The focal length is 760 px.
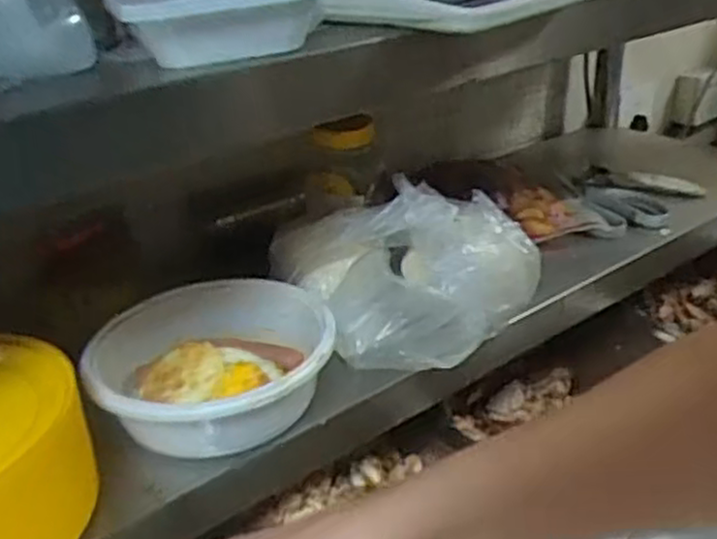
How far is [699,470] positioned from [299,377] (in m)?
0.256

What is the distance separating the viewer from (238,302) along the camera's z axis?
0.609m

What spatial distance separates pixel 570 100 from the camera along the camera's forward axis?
1.122 meters

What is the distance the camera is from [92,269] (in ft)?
1.959

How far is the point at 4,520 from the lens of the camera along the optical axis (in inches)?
17.10

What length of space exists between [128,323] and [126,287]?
4.6 centimetres

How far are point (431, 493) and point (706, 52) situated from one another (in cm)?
117.1

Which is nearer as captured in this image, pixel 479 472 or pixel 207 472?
pixel 479 472

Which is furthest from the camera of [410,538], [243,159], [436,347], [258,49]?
[243,159]

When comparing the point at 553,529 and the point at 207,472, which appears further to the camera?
the point at 207,472

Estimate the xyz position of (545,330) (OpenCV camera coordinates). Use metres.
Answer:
(0.165, 0.053, 0.673)

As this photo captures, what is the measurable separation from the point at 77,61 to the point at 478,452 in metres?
0.307

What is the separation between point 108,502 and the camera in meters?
0.466

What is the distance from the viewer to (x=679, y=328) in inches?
36.25

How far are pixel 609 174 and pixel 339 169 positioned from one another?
1.231 feet

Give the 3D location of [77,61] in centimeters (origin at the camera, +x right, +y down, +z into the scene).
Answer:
(-15.9, -11.7, 43.2)

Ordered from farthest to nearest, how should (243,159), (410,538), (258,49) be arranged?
(243,159) → (258,49) → (410,538)

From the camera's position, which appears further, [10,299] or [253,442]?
[10,299]

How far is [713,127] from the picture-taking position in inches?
52.83

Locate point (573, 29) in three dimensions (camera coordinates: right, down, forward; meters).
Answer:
(0.157, -0.175, 0.559)

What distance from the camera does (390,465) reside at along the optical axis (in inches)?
27.29

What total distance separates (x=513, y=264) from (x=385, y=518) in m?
0.328

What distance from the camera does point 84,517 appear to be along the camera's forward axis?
17.75 inches
